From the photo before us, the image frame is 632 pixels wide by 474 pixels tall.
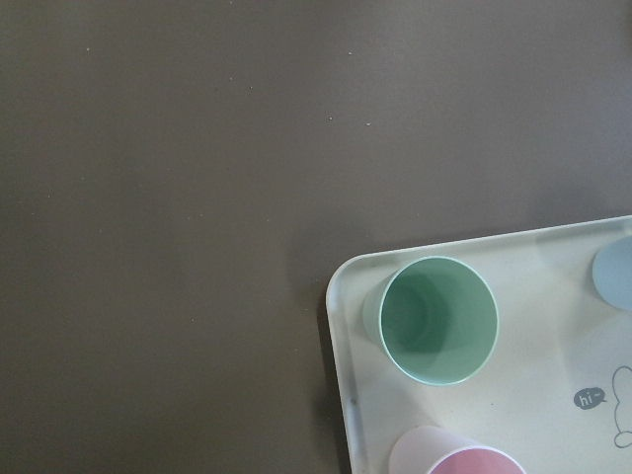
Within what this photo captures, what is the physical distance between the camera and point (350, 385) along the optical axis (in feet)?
1.139

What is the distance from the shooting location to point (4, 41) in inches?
13.52

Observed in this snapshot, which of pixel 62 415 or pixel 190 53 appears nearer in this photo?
pixel 62 415

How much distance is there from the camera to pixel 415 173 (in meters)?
0.377

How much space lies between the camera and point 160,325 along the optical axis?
13.17 inches

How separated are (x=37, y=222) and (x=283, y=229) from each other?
0.585 ft

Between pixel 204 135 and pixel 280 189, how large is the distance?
0.072 meters

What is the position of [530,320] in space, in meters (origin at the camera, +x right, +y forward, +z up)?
(0.174, 0.373, -0.066)

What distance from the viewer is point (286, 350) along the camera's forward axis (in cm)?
34.5

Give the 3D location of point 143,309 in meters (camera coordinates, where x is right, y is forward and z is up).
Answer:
(-0.126, 0.334, -0.051)

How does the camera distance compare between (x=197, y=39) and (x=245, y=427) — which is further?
(x=197, y=39)

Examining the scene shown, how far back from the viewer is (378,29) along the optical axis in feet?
1.272

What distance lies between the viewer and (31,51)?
345 millimetres

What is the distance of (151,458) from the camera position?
0.323m

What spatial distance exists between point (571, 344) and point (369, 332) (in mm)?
179

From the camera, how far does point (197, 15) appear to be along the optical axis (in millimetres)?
367

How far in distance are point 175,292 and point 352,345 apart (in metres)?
0.138

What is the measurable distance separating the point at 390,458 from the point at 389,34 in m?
0.341

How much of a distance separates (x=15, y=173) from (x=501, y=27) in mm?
413

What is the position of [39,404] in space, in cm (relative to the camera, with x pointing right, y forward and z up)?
(-19.2, 31.7, -11.4)
